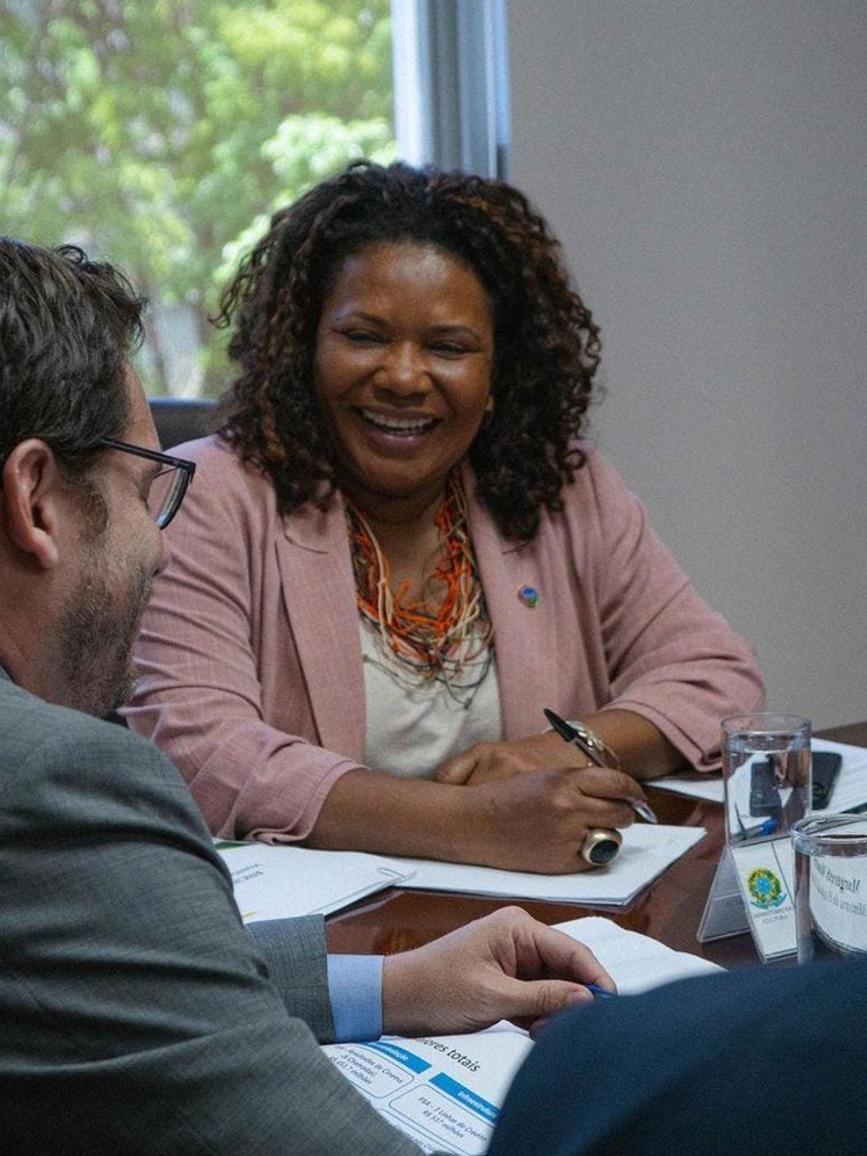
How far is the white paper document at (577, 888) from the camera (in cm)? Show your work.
Endpoints: (396, 885), (703, 837)
Real size ≈ 19.1 cm
Size in pixels = sqrt((703 - 396)^2 + (885 - 837)^2) = 311 px
Focal length ≈ 2820 px
Distance from the camera = focal length * real size / size in pixels = 2820 * 19.1 / 311 = 173.2 cm
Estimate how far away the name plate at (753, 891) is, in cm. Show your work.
Endpoints: (764, 839), (764, 961)
Real size ≈ 7.0 cm
Size in pixels = 961 - 839 = 122 px
Distance from the camera = focal length * real size / size in pixels = 2820 * 7.0 / 122 = 161.8 cm
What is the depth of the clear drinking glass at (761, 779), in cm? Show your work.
Endpoints: (767, 713), (767, 838)
Real size ≈ 7.6 cm
Size in pixels = 838 - 713 = 125 px
Distance from the camera = focal length * real size / size in pixels = 2820 * 7.6 / 125 = 171.5 cm
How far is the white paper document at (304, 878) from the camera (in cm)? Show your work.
Endpoints: (233, 884), (413, 871)
Real size ≈ 11.1 cm
Size in pixels = sqrt((413 - 233)^2 + (884 - 871)^2) = 180 px
Distance from the camera = focal length * real size / size in pixels = 2820 * 11.1 / 180 = 173.9 cm
